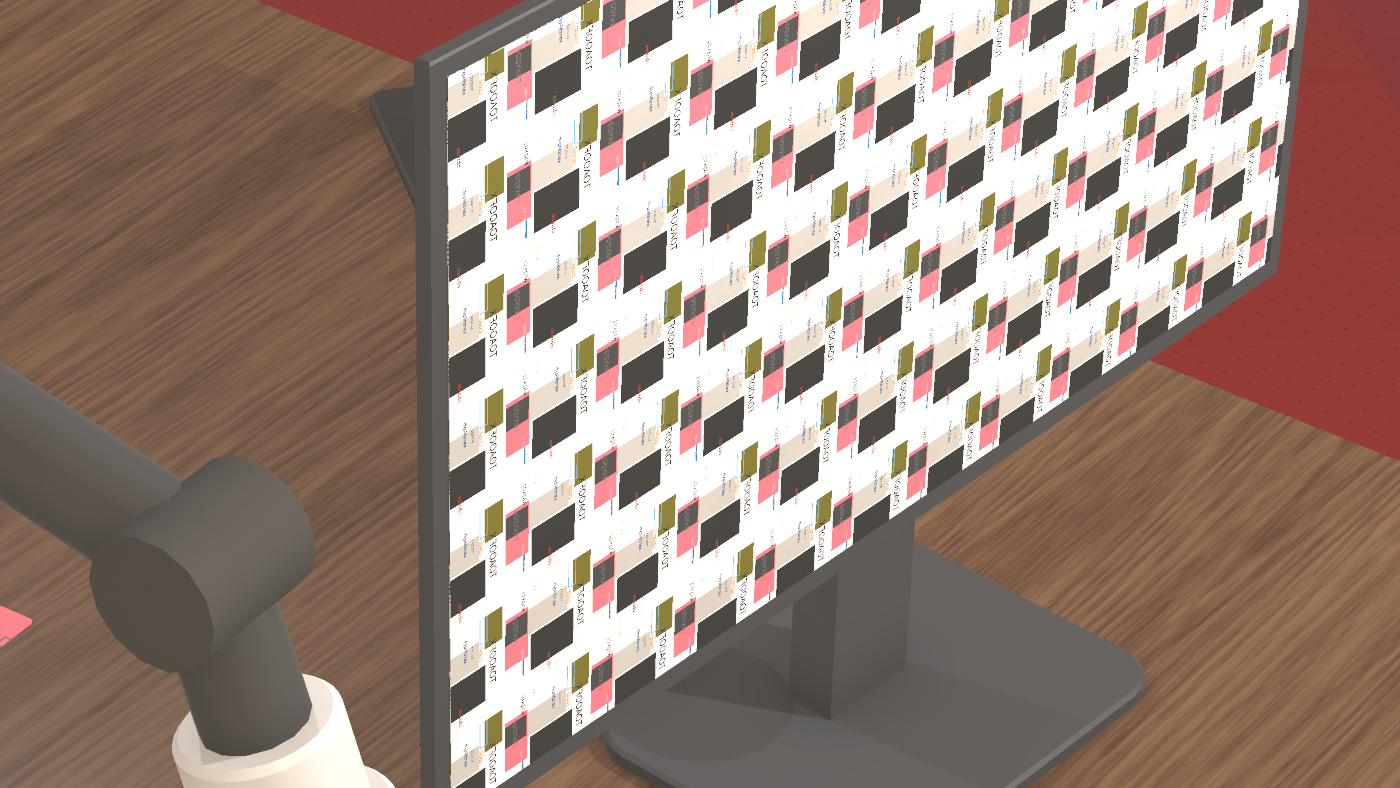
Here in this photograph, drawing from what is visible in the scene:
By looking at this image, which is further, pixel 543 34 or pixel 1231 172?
pixel 1231 172

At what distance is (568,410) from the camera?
183.8cm

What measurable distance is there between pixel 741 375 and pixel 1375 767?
0.392 metres

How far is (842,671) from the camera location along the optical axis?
6.926 ft

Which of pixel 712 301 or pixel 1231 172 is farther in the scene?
pixel 1231 172

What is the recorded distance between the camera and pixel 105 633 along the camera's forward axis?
2176mm

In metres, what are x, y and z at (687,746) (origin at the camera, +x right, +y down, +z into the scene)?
(-0.006, 0.160, 2.102)

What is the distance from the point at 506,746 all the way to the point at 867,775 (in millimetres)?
246

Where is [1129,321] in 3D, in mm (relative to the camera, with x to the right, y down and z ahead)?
(201, -34, 2170)

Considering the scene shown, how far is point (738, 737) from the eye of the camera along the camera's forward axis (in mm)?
2108

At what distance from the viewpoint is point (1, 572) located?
87.16 inches

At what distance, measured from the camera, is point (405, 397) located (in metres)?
2.346

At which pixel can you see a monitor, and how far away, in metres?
[797,362], 1.957 metres

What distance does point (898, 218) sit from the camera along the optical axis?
6.476 ft

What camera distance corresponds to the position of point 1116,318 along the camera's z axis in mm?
2159

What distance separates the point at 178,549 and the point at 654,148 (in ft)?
0.996

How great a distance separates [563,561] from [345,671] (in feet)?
1.005

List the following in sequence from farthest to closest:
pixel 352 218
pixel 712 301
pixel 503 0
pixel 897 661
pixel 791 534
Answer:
pixel 503 0 → pixel 352 218 → pixel 897 661 → pixel 791 534 → pixel 712 301
